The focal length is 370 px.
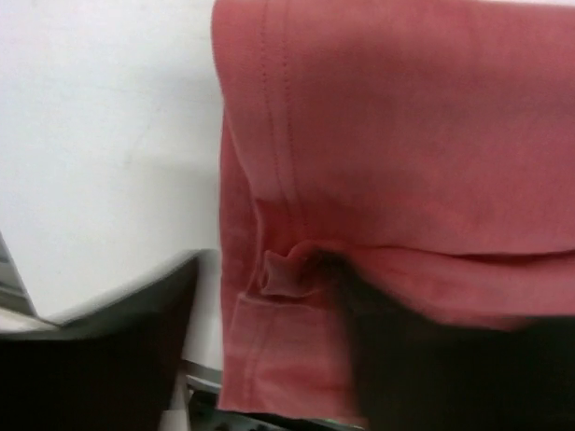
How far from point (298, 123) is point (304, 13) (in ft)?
0.104

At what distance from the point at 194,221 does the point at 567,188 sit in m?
0.148

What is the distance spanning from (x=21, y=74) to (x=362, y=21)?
149 mm

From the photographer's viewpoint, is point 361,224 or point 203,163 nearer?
point 361,224

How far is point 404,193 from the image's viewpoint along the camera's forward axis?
0.126 m

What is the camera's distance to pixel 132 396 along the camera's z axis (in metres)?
0.070

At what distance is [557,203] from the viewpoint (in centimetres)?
11.9

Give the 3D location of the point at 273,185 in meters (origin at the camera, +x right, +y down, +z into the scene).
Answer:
(-0.005, -0.011, 0.131)

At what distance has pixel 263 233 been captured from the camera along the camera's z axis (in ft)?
0.465

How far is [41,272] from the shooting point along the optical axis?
233mm

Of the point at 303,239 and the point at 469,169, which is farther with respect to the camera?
the point at 303,239

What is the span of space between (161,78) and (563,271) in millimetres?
166

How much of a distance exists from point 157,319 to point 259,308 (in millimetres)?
82

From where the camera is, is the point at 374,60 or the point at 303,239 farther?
the point at 303,239

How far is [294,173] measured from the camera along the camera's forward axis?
127mm

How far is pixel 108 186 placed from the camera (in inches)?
7.07

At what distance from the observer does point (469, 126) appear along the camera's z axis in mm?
113

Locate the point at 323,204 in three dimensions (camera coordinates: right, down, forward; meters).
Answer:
(0.013, -0.004, 0.132)

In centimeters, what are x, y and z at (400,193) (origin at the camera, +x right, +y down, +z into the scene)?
(3.9, -0.7, 12.6)

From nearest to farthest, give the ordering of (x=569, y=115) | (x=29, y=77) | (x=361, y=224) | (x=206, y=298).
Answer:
(x=569, y=115) → (x=361, y=224) → (x=29, y=77) → (x=206, y=298)

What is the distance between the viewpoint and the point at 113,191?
0.181 meters

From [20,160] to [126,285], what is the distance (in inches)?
3.48

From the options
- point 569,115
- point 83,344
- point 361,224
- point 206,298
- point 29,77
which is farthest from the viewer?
point 206,298
